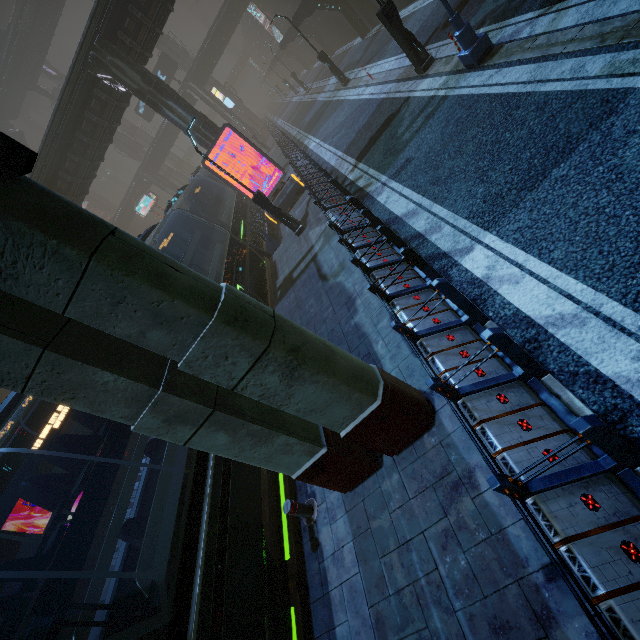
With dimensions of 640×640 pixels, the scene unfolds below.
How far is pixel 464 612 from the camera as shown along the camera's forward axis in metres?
3.54

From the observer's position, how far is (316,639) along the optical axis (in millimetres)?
4734

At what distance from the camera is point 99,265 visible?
2.73 meters

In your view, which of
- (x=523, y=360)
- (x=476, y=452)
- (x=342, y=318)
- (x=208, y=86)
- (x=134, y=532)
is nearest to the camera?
(x=523, y=360)

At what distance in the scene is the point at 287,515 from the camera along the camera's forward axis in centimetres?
778

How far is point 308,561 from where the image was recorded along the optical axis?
552 cm

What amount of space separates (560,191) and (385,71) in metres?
15.1

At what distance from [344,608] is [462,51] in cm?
1306

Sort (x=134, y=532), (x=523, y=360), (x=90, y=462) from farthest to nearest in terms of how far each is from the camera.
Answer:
(x=134, y=532)
(x=90, y=462)
(x=523, y=360)

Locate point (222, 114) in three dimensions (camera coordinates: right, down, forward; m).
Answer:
(-13.42, -28.28, 44.03)

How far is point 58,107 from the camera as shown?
17.2m

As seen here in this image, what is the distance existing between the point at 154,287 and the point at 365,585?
4.88 meters

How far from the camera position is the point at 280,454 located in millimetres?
4559

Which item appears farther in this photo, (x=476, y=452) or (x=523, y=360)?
(x=476, y=452)

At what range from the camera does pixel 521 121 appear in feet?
21.5

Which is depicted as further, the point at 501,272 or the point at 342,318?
the point at 342,318

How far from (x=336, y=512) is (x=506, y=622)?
9.25 ft

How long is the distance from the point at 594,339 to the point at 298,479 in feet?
14.3

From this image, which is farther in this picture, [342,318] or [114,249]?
[342,318]

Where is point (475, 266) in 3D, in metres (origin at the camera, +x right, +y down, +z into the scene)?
(2.77, -0.95, 5.70)

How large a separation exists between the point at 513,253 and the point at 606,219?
3.86 ft

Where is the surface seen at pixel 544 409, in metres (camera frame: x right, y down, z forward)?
(2.50, 1.00, 3.56)

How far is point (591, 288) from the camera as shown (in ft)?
13.4
